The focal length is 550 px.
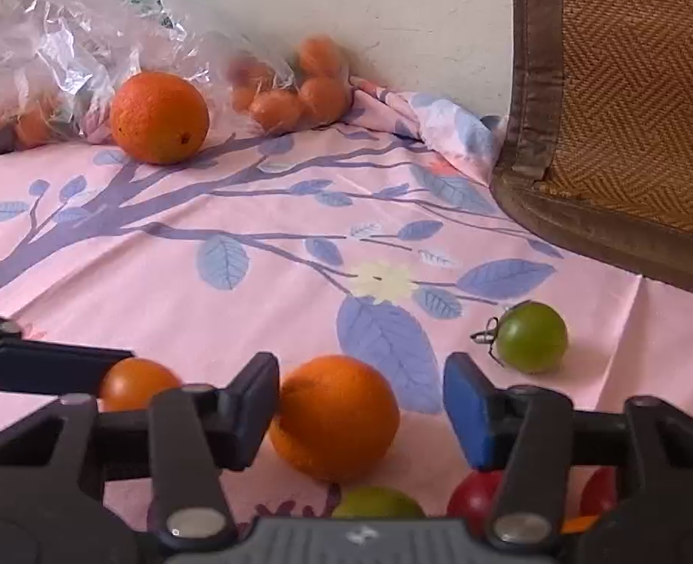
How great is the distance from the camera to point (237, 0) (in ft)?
1.496

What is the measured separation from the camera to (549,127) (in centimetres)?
34.2

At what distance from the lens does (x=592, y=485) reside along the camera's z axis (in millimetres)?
135

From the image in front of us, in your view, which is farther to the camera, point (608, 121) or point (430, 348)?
point (608, 121)

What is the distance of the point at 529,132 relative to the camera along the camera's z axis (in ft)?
1.151

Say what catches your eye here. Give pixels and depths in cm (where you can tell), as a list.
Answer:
- crumpled clear plastic bag (61, 34)
- round orange tangerine (336, 419): 14.7 cm
- large orange (159, 117): 32.9 cm

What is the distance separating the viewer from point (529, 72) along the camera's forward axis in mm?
336

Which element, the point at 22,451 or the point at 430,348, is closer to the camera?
the point at 22,451

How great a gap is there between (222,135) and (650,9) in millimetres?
295

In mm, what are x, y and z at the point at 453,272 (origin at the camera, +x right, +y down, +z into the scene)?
(51, -4, 259)

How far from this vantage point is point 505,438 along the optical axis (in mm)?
95

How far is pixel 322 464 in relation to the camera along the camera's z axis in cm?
15.4

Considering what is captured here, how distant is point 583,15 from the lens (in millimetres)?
288

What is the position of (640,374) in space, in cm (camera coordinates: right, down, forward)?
(11.8, 4.0, 19.9)

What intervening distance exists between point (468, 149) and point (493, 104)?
52mm

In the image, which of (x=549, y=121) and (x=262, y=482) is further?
(x=549, y=121)

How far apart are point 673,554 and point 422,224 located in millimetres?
256

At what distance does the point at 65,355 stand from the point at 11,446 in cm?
9.3
